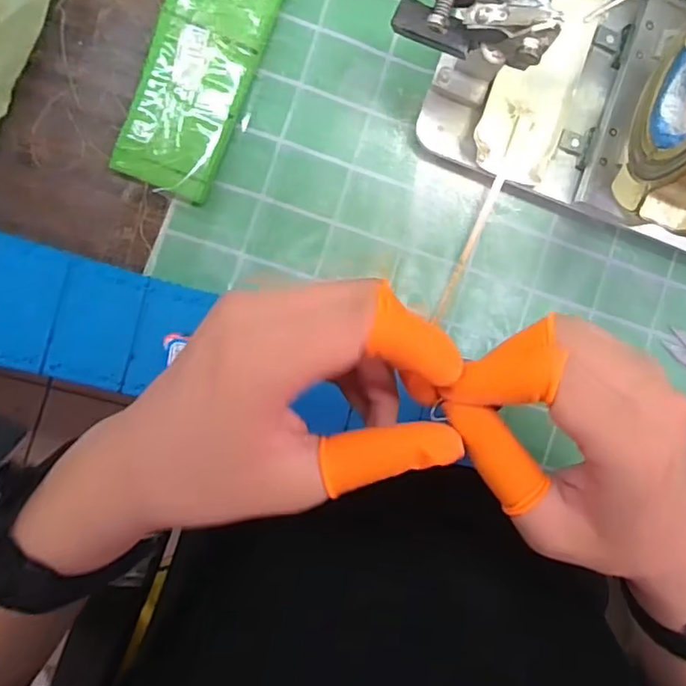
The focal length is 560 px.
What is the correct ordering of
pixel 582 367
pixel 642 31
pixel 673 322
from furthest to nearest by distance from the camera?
pixel 673 322 → pixel 642 31 → pixel 582 367

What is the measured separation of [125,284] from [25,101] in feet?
0.41

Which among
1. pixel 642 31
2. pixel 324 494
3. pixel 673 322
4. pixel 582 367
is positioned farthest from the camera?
pixel 673 322

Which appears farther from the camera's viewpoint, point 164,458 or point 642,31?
point 642,31

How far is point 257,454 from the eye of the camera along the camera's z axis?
208 millimetres

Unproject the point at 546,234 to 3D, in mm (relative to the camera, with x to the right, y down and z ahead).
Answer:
(142, -75, 363)

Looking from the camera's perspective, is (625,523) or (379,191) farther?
(379,191)

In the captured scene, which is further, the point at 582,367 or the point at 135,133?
the point at 135,133

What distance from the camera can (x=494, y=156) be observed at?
1.080 feet

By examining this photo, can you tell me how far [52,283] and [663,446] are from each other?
0.32m

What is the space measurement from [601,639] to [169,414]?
0.31m

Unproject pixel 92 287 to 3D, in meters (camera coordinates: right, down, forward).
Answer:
(-0.137, -0.034, 0.340)

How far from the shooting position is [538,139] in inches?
12.96

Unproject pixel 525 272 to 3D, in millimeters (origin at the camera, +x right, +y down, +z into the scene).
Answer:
(128, -50, 370)

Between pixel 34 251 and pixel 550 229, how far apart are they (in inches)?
12.29

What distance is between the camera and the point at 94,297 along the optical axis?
0.34 metres

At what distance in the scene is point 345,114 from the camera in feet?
1.15

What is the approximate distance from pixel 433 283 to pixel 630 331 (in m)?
0.15

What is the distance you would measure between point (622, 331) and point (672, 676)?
211 mm

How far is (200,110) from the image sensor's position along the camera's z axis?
1.109 ft

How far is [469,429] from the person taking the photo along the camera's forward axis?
0.751 feet

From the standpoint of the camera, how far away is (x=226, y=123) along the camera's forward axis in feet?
1.12

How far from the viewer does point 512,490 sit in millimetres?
225
